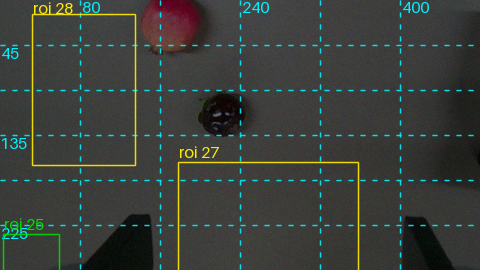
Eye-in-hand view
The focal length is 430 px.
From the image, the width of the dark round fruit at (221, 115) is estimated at 5.9 cm.
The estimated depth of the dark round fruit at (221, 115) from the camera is 57.5 cm.
